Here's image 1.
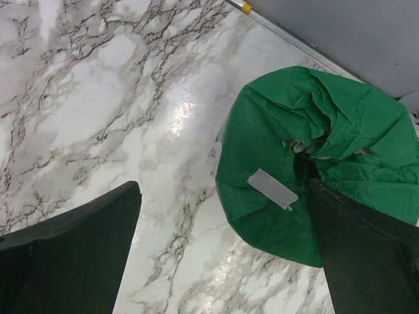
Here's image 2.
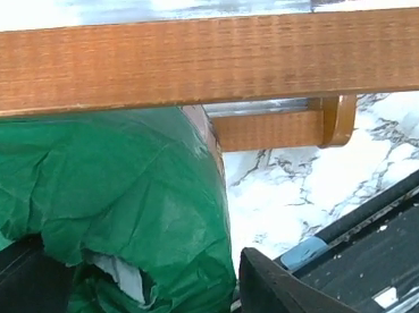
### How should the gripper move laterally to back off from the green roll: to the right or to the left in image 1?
left

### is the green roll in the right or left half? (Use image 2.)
left

